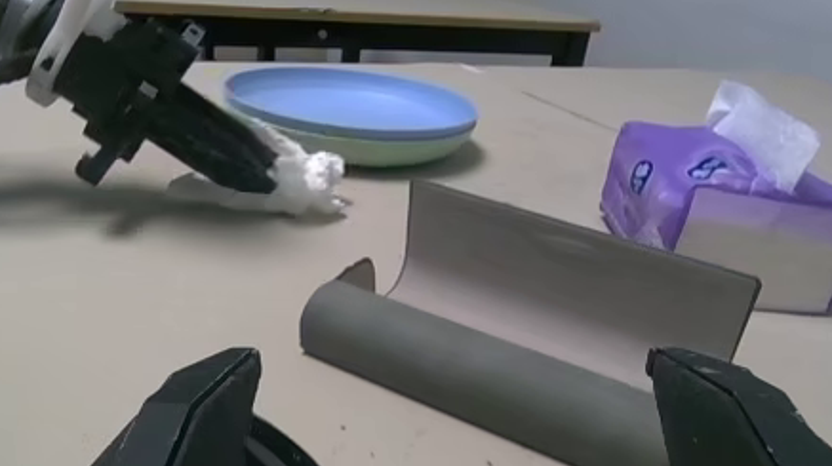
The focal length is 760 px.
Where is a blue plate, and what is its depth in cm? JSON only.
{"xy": [320, 101], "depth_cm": 60.5}
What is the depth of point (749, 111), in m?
0.405
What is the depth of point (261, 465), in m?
0.204
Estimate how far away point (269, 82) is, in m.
0.597
